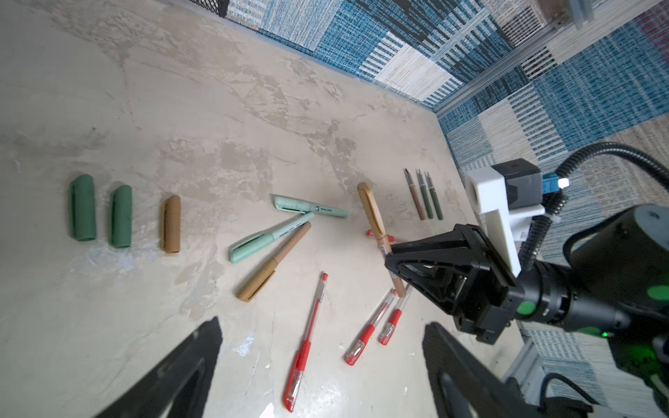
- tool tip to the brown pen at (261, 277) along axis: 15 centimeters
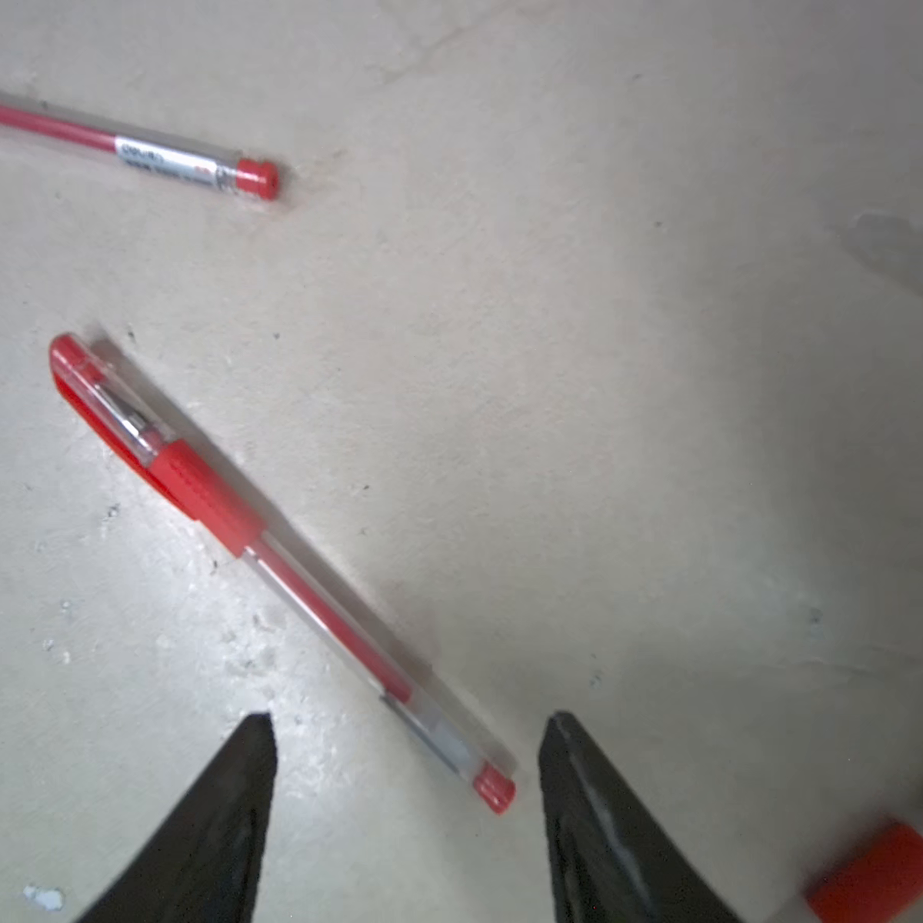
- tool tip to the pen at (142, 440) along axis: 5 centimeters
